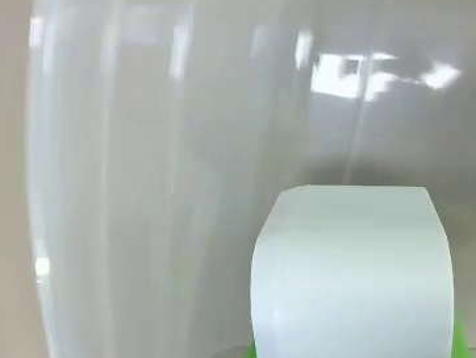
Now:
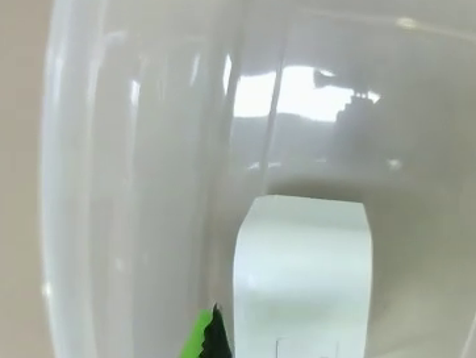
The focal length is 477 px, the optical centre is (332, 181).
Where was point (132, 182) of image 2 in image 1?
[168, 162]
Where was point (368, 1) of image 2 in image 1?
out of view
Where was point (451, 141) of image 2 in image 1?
out of view
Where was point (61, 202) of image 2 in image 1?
[79, 185]
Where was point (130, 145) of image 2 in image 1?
[167, 113]
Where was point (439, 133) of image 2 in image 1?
out of view
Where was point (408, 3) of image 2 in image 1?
out of view
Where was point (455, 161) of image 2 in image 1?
out of view
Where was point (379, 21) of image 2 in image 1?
out of view
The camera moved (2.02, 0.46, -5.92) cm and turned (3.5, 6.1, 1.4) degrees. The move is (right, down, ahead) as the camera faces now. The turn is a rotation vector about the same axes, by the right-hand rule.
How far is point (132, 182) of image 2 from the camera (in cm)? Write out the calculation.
In image 1: (168, 162)
Lens distortion: too large to triangulate
Estimated depth ≈ 23.0 cm
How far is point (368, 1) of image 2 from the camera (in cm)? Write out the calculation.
In image 1: out of view, so can't triangulate
Estimated depth ≈ 20.2 cm
